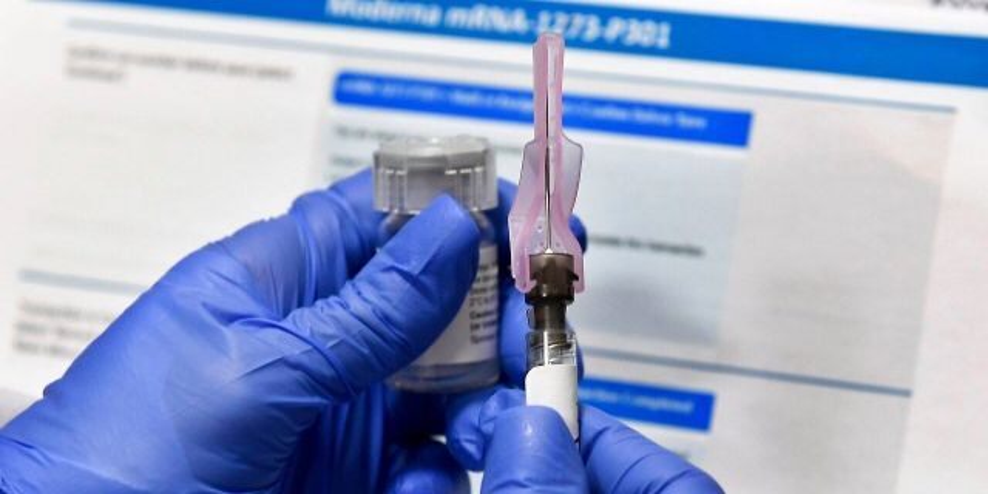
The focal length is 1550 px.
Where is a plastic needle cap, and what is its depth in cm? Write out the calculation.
Position in the image: (545, 175)
Opposite edges: (530, 289), (551, 33)
Size in the image = √((551 − 530)² + (289 − 33)²) = 257 px
Physical size ≈ 5.0 cm
Depth = focal length × physical size ÷ size in the image = 1550 × 5.0 ÷ 257 = 30.2 cm
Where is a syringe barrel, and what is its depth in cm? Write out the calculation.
Position in the image: (554, 375)
Opposite edges: (545, 331), (575, 440)
Size in the image = √((575 − 545)² + (440 − 331)²) = 113 px
Physical size ≈ 2.2 cm
Depth = focal length × physical size ÷ size in the image = 1550 × 2.2 ÷ 113 = 30.2 cm
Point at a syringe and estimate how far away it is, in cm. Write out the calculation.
Position in the image: (548, 241)
Opposite edges: (545, 34), (576, 439)
Size in the image = √((576 − 545)² + (439 − 34)²) = 406 px
Physical size ≈ 7.8 cm
Depth = focal length × physical size ÷ size in the image = 1550 × 7.8 ÷ 406 = 29.8 cm
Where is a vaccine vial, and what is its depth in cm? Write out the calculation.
Position in the image: (476, 195)
Opposite edges: (429, 139), (466, 389)
Size in the image = √((466 − 429)² + (389 − 139)²) = 253 px
Physical size ≈ 5.2 cm
Depth = focal length × physical size ÷ size in the image = 1550 × 5.2 ÷ 253 = 31.9 cm
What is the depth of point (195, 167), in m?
0.399
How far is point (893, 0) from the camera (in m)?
0.364
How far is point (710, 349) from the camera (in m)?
0.374
